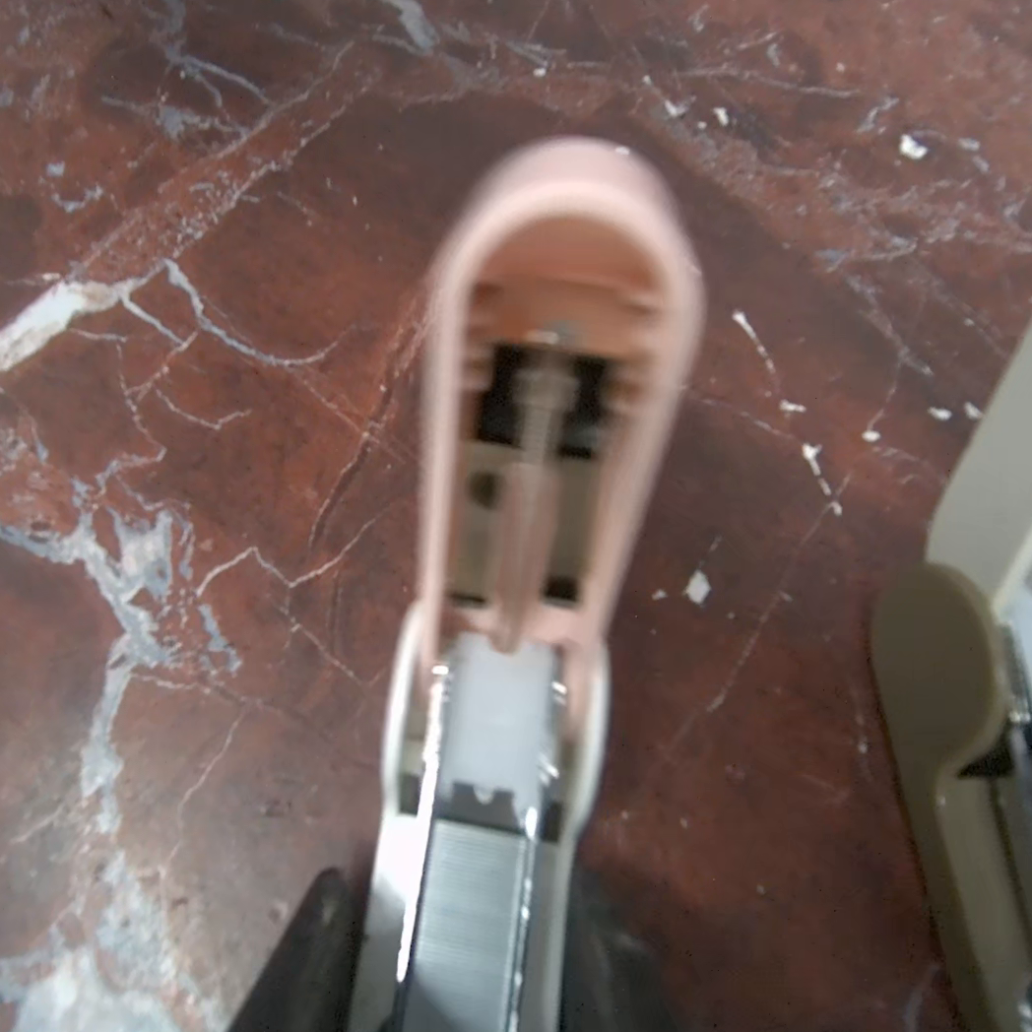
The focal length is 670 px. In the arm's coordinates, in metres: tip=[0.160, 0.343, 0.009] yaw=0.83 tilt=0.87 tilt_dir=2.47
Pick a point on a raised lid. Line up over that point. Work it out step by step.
Raised lid: at (559, 213)
Where the gripper would land: (440, 901)
Gap right in the picture ≈ 0.015 m
Gap up in the picture ≈ 0.050 m
Picture right, in the arm's axes = (cos(yaw), sin(yaw)) = (cos(0.83), sin(0.83)) = (0.675, 0.738)
Picture up, in the arm's axes = (-sin(yaw), cos(yaw)) = (-0.738, 0.675)
Move = gap right × picture right + gap up × picture up = 0.015 × (0.675, 0.738) + 0.050 × (-0.738, 0.675) = (-0.027, 0.045) m
New position = tip + move = (0.160, 0.343) + (-0.027, 0.045) = (0.133, 0.388) m
Distance to move = √((-0.027)² + 0.045²) = 0.052 m
Lined up to begin with (within 0.02 m)? 0.052 ≥ 0.02, so no
